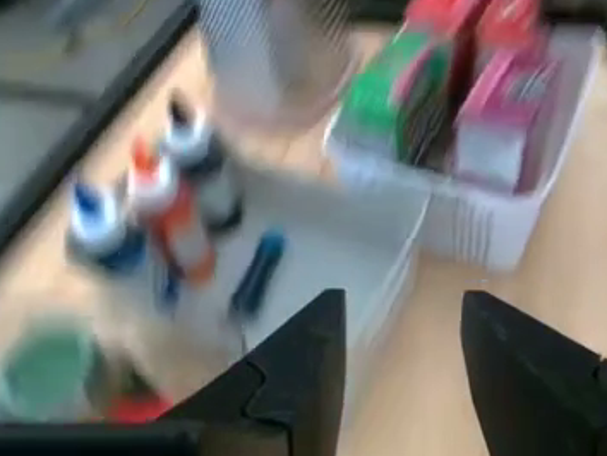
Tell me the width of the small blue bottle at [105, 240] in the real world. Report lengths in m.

0.048 m

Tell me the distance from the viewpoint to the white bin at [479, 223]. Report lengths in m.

0.337 m

